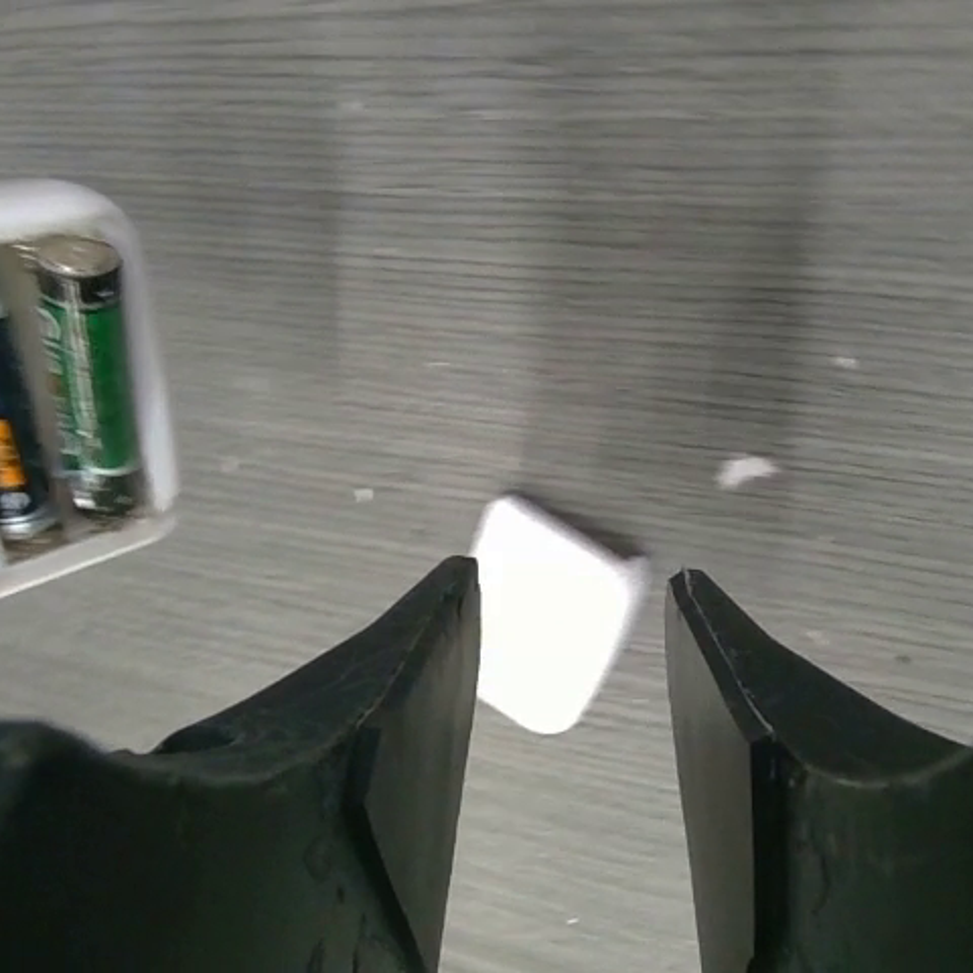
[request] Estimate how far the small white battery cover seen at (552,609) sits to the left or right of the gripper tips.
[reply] Probably 0.5 cm left.
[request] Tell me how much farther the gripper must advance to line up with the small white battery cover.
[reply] Close to 1.6 cm.
